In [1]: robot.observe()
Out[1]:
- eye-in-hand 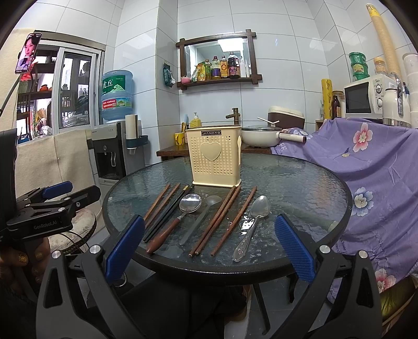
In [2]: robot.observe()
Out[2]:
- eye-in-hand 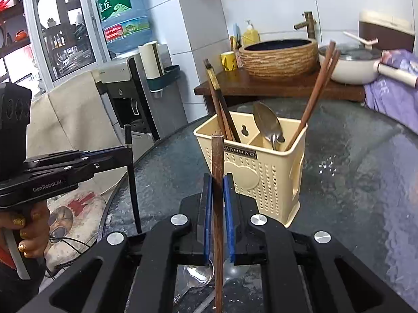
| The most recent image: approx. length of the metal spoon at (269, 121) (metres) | 0.07 |
